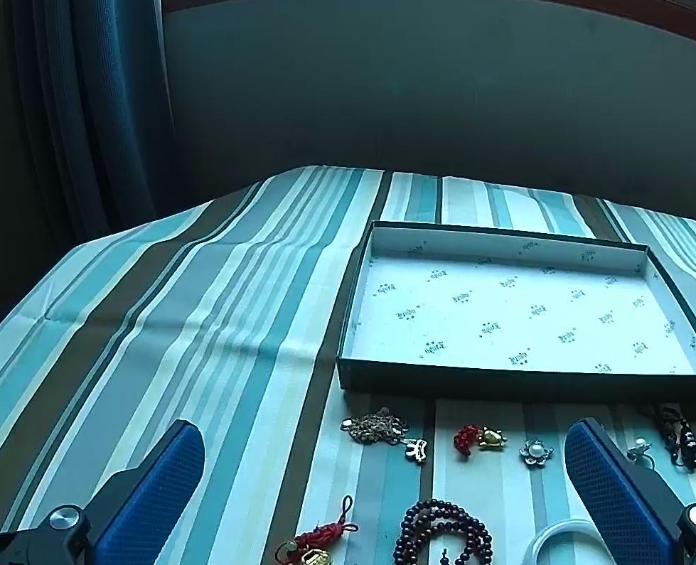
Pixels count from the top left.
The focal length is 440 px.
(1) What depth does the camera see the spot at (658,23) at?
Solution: Approximately 610 mm.
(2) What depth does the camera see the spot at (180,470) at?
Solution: Approximately 98 mm.
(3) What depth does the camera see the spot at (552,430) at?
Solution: Approximately 287 mm.
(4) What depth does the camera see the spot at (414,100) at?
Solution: Approximately 846 mm.
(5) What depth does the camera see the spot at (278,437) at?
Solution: Approximately 299 mm.
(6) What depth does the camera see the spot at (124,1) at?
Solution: Approximately 640 mm.
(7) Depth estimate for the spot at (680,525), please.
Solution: Approximately 56 mm.
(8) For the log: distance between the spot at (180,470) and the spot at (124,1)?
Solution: Approximately 899 mm.
